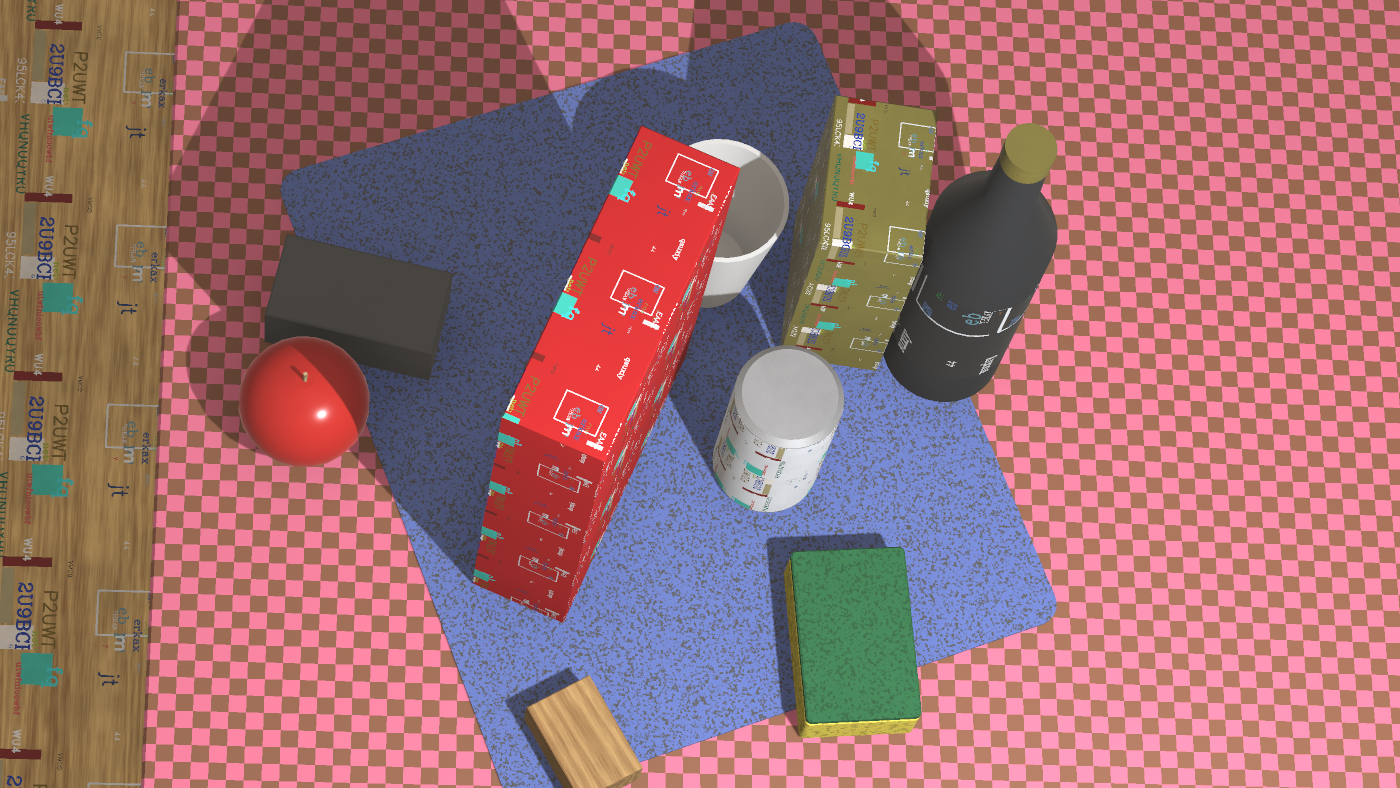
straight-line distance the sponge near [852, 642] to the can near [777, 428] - 0.15 m
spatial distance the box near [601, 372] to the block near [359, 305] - 0.30 m
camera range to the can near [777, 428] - 2.29 m
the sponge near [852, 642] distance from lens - 2.34 m
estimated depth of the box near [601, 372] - 2.12 m
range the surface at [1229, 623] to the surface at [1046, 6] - 0.44 m
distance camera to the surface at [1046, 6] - 2.56 m
